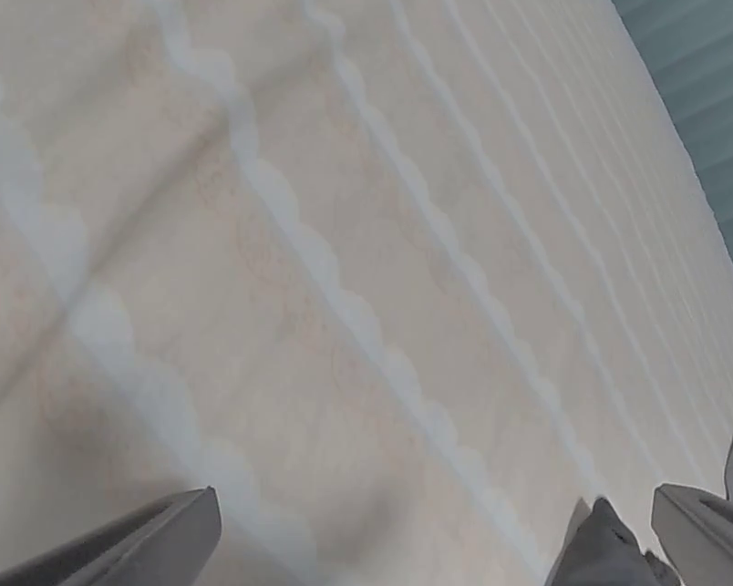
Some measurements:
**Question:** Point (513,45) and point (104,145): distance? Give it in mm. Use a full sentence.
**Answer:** distance from point (513,45) to point (104,145) is roughly 356 mm

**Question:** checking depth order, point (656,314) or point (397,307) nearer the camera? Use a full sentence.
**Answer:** Checking point (656,314) against point (397,307), the one with less depth is point (397,307).

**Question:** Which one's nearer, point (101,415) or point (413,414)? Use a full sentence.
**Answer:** In this photo, of point (101,415) and point (413,414), the one closer to the camera is point (101,415).

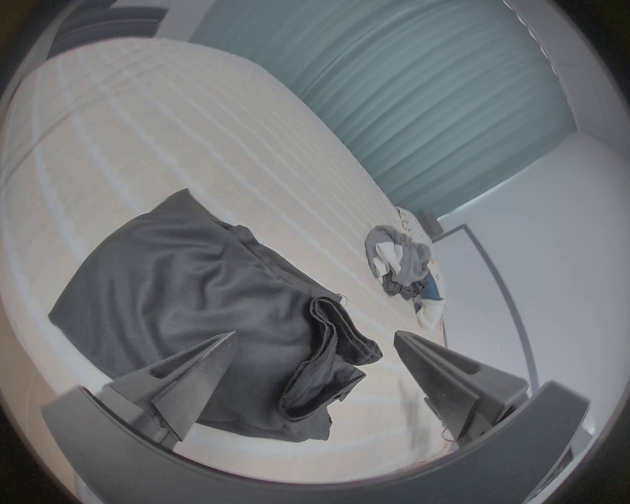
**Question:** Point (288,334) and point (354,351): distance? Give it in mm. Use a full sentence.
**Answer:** distance from point (288,334) to point (354,351) is roughly 77 mm

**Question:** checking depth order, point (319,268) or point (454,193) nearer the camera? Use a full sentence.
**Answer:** Checking point (319,268) against point (454,193), the one with less depth is point (319,268).

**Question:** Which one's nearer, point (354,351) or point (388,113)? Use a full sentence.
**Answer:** In this photo, of point (354,351) and point (388,113), the one closer to the camera is point (354,351).

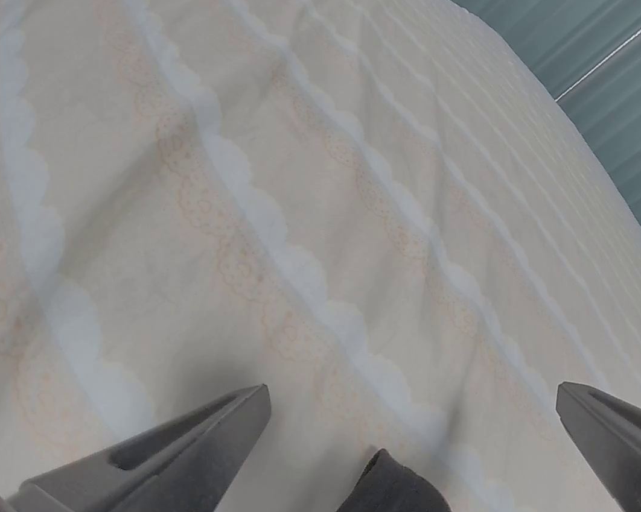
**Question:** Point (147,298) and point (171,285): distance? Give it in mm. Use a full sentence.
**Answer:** distance from point (147,298) to point (171,285) is roughly 9 mm

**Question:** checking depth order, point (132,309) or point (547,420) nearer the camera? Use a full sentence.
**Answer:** Checking point (132,309) against point (547,420), the one with less depth is point (132,309).

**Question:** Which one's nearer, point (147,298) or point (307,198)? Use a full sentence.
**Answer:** In this photo, of point (147,298) and point (307,198), the one closer to the camera is point (147,298).

